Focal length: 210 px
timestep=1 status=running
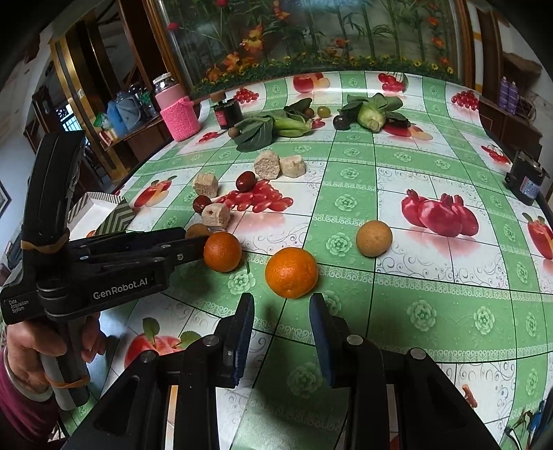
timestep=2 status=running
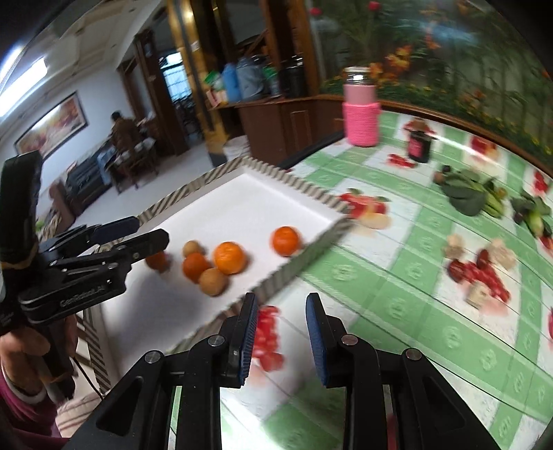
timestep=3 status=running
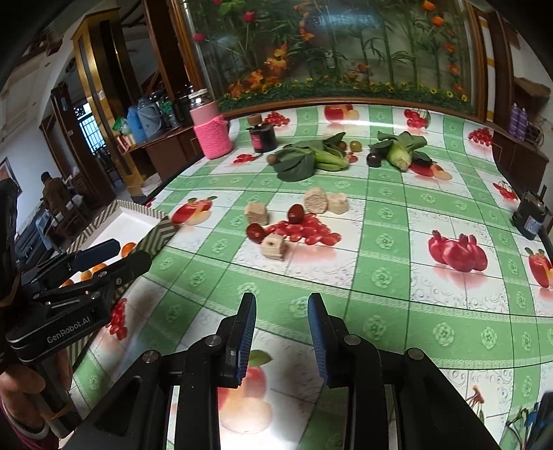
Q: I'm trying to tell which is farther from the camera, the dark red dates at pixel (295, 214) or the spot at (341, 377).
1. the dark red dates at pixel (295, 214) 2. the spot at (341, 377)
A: 1
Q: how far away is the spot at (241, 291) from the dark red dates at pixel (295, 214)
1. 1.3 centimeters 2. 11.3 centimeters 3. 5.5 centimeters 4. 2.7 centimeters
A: 2
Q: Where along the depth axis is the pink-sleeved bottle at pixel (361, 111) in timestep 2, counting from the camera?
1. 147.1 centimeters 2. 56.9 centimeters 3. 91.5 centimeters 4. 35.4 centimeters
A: 4
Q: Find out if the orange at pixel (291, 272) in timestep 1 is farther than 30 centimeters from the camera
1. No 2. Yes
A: 1
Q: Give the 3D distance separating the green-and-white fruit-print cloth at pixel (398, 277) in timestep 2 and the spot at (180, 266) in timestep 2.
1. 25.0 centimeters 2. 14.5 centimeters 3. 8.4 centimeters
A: 1
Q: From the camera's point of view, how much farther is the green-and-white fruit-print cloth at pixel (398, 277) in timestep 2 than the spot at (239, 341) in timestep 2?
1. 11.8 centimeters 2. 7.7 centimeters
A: 1
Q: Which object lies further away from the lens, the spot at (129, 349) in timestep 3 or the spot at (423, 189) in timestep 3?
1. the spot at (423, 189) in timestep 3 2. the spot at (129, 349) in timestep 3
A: 1
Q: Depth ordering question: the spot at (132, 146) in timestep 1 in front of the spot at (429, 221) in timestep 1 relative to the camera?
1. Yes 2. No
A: 2
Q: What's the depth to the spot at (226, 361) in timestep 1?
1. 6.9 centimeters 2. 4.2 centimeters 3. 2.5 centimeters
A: 1
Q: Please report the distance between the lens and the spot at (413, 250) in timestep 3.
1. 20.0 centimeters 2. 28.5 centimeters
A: 1
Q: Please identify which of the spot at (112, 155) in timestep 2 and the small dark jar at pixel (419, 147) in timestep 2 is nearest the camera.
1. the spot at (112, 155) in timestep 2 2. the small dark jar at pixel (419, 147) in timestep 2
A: 2
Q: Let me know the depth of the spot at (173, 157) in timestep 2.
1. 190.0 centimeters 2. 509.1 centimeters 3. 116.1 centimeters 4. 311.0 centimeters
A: 4
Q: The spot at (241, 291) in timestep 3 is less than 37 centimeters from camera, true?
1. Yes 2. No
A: 1
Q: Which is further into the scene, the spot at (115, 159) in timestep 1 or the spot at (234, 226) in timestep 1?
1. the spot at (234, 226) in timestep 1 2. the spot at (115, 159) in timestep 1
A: 2
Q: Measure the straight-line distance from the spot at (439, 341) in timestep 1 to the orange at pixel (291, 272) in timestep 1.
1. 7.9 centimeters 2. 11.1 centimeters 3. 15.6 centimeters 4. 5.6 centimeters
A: 2
